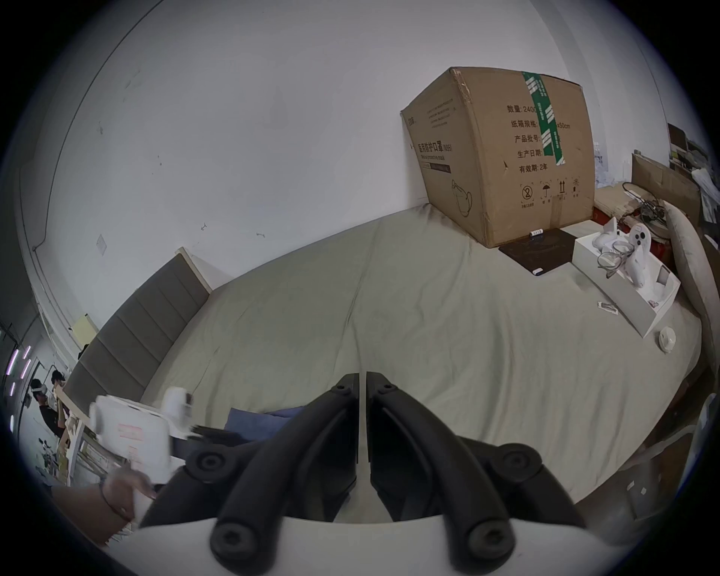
Guess how far point x=339, y=368 is from the lens.
1. 39.6 cm 2. 66.5 cm 3. 14.1 cm 4. 23.6 cm
Answer: 1
What's the distance between point x=339, y=368 and point x=218, y=241?
1. 117.9 cm 2. 73.3 cm
Answer: 1
From this vantage point, how far off is point x=218, y=241?
1. 51.9 cm 2. 110.4 cm
Answer: 2
